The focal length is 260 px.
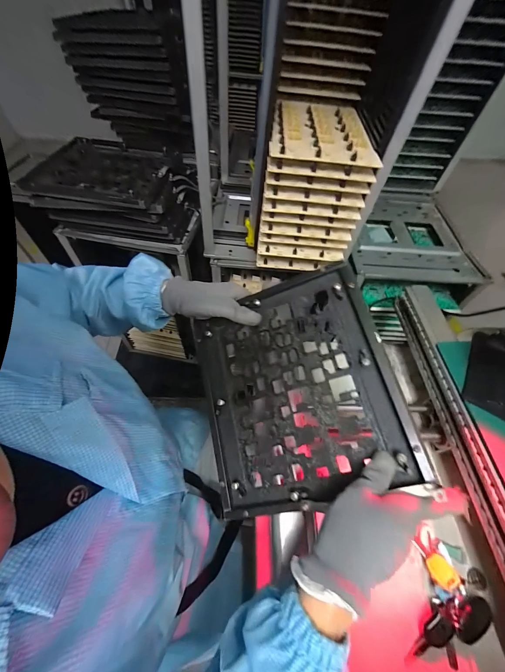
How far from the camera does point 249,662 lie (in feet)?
0.629

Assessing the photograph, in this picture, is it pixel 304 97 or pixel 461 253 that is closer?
pixel 304 97

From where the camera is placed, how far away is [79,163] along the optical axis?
575 millimetres

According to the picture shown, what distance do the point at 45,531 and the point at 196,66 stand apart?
0.522m

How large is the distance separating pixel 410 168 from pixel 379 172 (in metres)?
0.474

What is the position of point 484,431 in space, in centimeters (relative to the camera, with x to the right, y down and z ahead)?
(33.2, 13.8, 37.5)

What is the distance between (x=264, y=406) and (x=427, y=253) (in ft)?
2.003

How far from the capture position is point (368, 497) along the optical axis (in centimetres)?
24.2

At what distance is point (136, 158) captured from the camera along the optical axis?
61.9 cm

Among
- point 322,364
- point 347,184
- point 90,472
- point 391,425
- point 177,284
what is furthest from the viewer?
point 347,184

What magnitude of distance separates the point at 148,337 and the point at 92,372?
70.9 centimetres

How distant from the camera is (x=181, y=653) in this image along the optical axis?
15.00 inches

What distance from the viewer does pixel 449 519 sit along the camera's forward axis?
1.329 feet

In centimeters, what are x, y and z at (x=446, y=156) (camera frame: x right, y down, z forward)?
(53.4, -49.3, 71.9)

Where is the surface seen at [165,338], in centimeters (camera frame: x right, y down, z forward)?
(-31.0, 0.9, 93.5)

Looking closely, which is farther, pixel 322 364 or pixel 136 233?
pixel 136 233

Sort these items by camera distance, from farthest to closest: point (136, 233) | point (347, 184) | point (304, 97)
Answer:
1. point (136, 233)
2. point (304, 97)
3. point (347, 184)

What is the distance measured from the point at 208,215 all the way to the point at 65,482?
0.505m

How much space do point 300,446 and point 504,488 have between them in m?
0.278

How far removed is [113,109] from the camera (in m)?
0.738

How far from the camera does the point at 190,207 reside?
63.7 cm

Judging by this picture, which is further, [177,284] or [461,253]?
[461,253]

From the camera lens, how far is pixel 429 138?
2.332 feet
